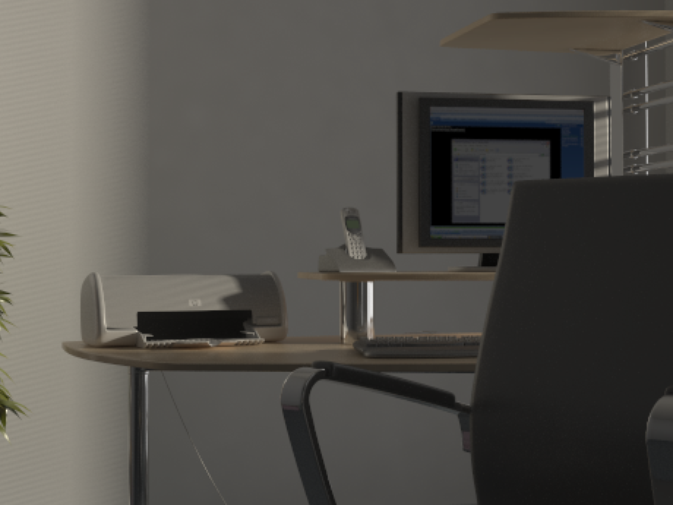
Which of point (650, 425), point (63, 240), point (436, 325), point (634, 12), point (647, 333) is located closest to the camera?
point (650, 425)

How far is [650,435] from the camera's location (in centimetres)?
135

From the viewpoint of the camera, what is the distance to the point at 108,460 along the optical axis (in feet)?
14.5

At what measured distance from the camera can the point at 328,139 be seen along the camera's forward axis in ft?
15.0

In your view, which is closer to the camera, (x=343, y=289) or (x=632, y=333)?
(x=632, y=333)

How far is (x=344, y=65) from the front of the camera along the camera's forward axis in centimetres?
460

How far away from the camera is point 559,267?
75.2 inches

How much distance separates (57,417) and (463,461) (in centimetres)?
143

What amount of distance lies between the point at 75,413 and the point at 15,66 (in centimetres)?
117

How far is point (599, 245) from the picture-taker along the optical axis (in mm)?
1879

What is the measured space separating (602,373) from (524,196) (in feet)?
1.09

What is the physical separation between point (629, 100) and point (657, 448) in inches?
83.1

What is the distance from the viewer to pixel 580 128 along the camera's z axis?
3.04 m

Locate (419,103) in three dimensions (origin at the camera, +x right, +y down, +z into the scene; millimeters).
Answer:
(192, -345, 2988)

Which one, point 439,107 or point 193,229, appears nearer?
point 439,107

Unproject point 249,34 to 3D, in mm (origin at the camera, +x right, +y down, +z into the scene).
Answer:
(-301, -758, 4517)

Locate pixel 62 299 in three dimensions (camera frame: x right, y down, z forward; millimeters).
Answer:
(-908, 154, 4377)

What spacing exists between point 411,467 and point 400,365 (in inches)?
92.3

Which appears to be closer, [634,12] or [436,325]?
[634,12]

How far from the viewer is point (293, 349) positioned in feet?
9.02

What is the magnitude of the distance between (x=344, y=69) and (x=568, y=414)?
293 centimetres

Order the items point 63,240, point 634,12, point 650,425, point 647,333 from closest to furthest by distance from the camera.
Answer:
point 650,425 → point 647,333 → point 634,12 → point 63,240

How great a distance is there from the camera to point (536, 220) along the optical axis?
1.97 meters
